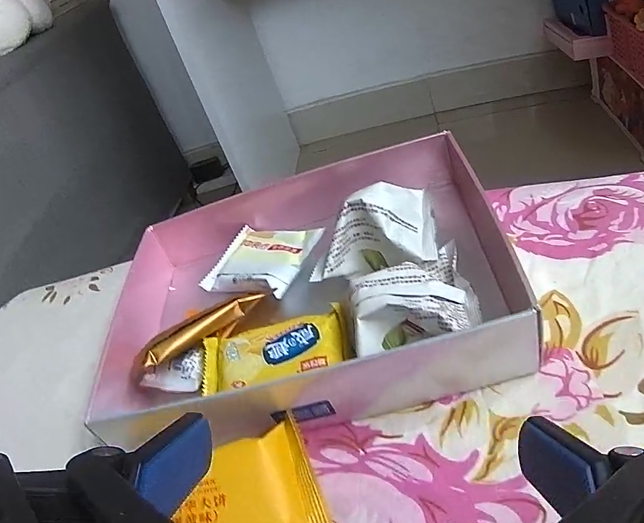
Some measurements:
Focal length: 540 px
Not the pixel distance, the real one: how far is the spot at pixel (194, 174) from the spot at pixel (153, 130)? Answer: 17.2 centimetres
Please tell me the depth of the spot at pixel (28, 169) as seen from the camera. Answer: 71.4 centimetres
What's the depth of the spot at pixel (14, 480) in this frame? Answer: 7.5 centimetres
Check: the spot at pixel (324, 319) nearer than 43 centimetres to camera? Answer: yes
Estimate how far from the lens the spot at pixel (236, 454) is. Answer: 23.9 centimetres
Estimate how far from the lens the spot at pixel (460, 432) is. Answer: 24.8 centimetres
